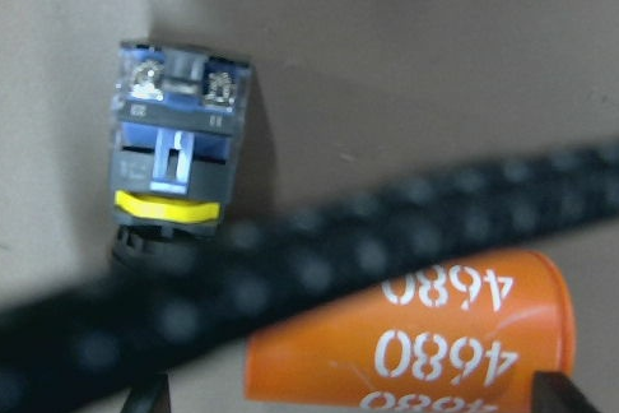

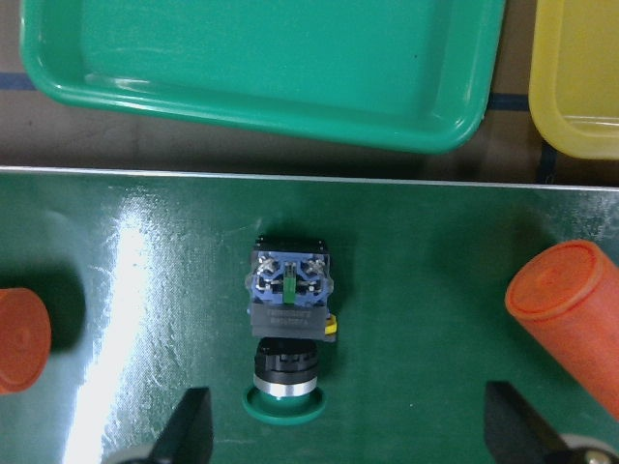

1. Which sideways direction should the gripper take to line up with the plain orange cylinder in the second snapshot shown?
left
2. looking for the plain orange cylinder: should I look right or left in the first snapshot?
right
